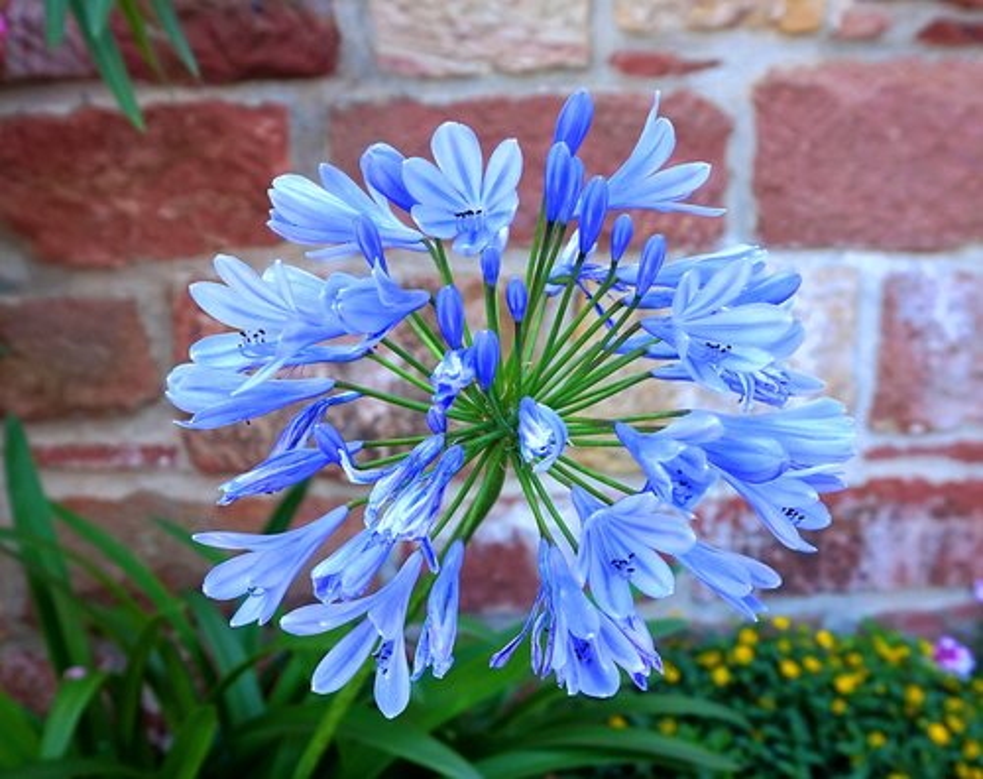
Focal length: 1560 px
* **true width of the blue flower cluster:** 16.5 cm.
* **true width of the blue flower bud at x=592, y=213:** 0.7 cm.
